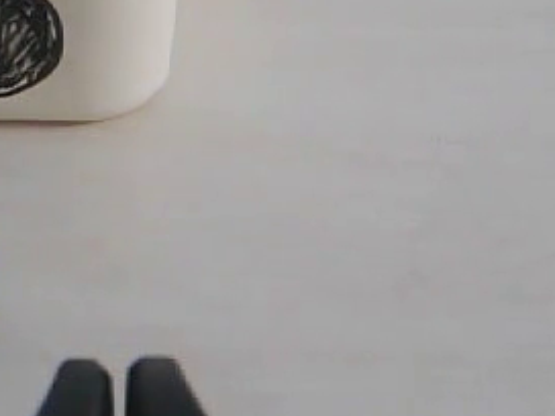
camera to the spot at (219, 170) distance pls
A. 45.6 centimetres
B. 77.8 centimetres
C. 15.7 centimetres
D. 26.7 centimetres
A.
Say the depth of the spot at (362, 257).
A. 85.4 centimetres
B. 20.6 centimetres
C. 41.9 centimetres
C.
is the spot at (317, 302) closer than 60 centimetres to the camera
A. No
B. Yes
B.
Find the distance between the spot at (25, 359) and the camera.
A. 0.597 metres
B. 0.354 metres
B.
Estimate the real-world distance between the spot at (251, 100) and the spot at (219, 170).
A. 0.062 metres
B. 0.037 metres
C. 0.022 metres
A.
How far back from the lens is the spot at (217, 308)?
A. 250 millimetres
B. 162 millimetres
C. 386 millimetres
C.
